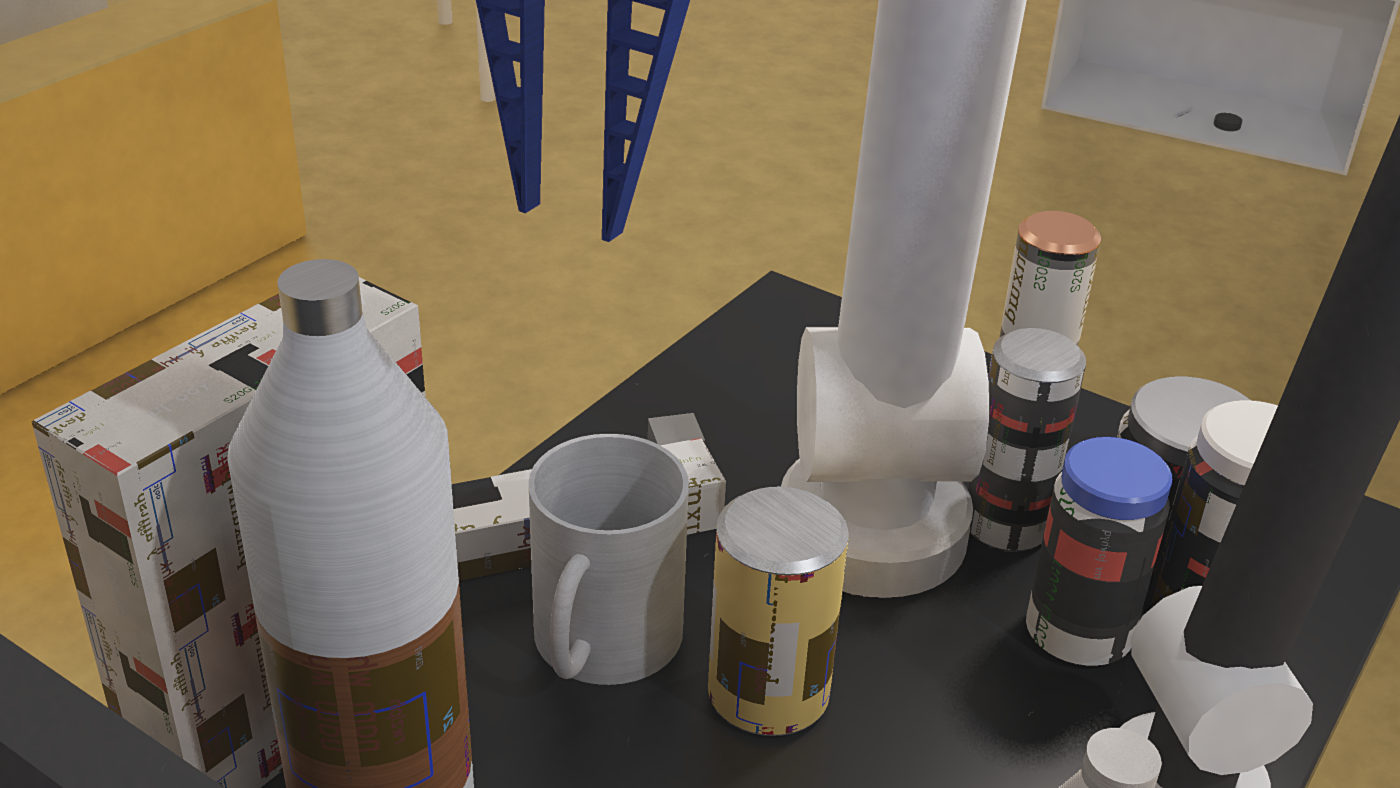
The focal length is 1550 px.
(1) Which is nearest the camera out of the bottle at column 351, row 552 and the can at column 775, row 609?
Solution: Going with the bottle.
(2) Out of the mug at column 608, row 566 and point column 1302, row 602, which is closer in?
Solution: Pretty sure it's point column 1302, row 602.
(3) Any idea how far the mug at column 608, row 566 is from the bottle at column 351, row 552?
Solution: It comes to 8.2 in.
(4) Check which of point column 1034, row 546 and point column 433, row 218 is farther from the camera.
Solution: point column 433, row 218
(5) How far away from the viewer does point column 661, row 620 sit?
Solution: It's about 32.8 in away.
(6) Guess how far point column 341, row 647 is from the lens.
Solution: Approximately 25.0 in.
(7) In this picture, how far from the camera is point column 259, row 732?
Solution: I'd say 29.9 in.
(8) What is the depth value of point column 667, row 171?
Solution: Its depth is about 104.2 in.
